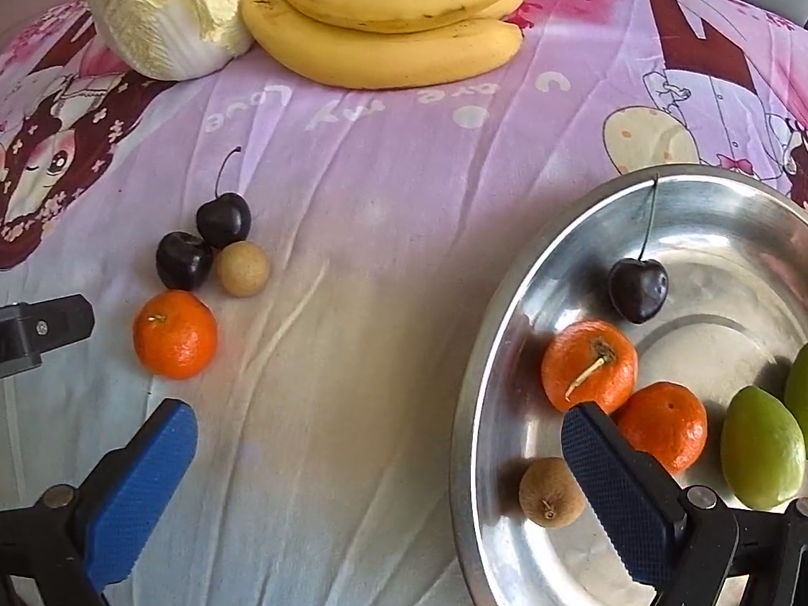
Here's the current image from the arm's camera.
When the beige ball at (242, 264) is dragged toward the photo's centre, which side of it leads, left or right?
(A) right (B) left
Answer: (A)
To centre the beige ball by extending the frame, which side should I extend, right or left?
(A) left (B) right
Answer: (A)
